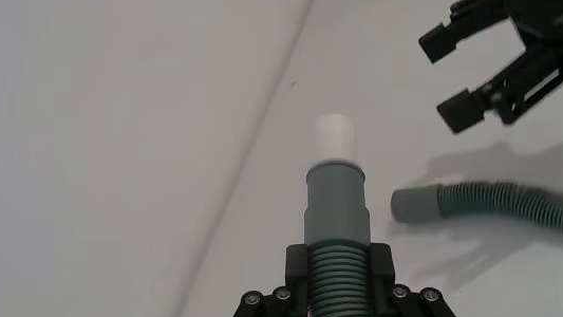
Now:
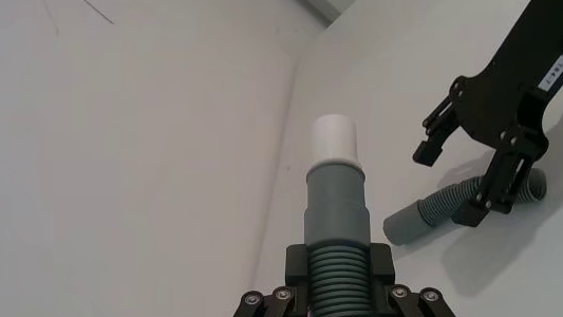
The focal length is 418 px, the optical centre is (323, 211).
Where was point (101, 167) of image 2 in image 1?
[88, 33]
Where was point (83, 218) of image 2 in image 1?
[59, 92]
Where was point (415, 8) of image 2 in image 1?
out of view
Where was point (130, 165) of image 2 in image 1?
[123, 38]
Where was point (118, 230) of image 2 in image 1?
[98, 116]
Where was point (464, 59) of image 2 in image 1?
hidden
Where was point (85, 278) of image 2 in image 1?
[52, 165]
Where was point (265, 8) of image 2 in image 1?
out of view
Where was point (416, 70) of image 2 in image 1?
hidden
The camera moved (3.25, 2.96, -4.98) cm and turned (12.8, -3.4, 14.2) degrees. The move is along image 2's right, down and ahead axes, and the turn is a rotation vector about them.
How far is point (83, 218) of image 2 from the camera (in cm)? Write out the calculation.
Same point in image 1: (59, 92)
Lens distortion: small
Corrected for the turn = (59, 92) rotated by (-12.8, 3.4, -14.2) degrees = (89, 251)
Disparity in y = 251 - 218 = 33 px
Pixels from centre = 251 - 211 = 40 px
Depth = (focal length * move down - pixels from centre * move ahead) / disparity = (418 * 2.96 - 40 * (-4.98)) / 33 = (1237.28 - (-199.2)) / 33 = 1436.48 / 33 = 43.5 cm
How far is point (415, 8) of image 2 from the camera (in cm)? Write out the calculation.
Same point in image 1: out of view, so can't triangulate
Depth: about 59.8 cm
